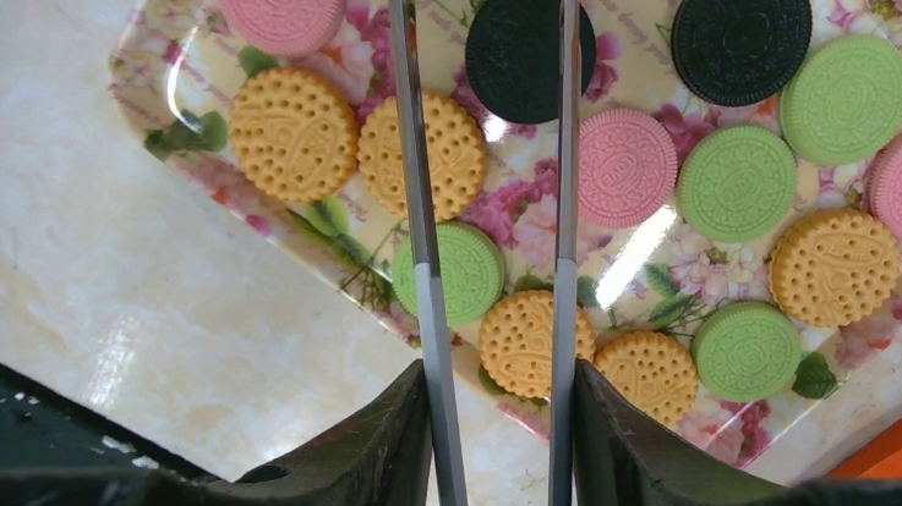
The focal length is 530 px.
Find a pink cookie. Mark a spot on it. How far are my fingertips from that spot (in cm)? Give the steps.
Where the fingertips would meet: at (505, 369), depth ≈ 14.9 cm
Pink cookie: at (628, 155), depth ≈ 19.6 cm
Ahead = object depth - fingertip depth = 19.6 - 14.9 = 4.7 cm
Right of the fingertips ≈ 4.4 cm
Down from the fingertips ≈ -7.3 cm
Distance = √(ahead² + right² + down²) = √(4.7² + 4.4² + (-7.3)²) = 9.7 cm
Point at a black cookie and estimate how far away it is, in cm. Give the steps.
Pixel: (741, 39)
Edges: (672, 53), (805, 53)
Size in the image = 805 - 672 = 133 px
Real size ≈ 4.5 cm
Distance from the camera = focal length × real size / size in the image = 530 × 4.5 / 133 = 17.9 cm
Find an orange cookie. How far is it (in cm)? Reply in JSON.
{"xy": [517, 320], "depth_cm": 21.5}
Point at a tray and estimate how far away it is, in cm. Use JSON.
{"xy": [661, 275], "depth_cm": 21.8}
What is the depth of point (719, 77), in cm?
18.2
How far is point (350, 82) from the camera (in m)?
0.20
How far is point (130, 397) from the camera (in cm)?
25.0
